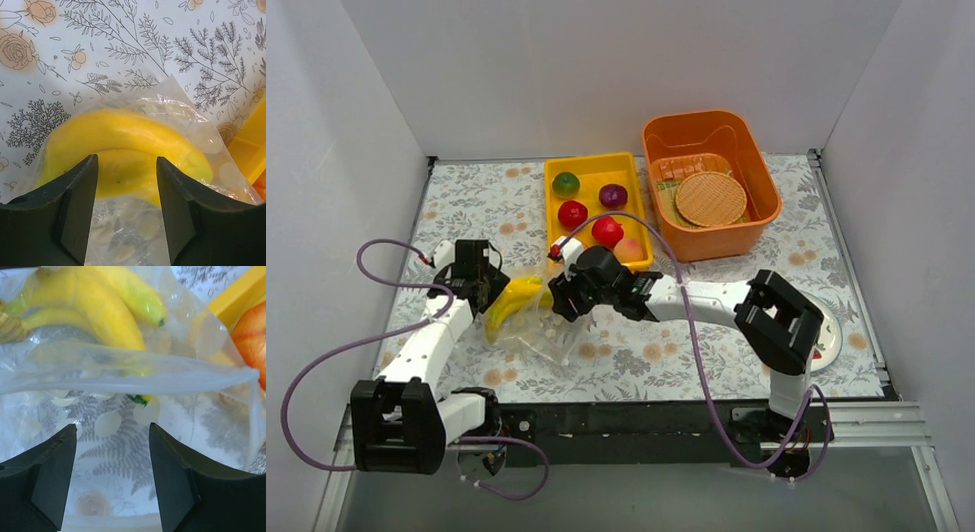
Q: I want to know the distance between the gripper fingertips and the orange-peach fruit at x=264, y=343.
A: Roughly 0.123 m
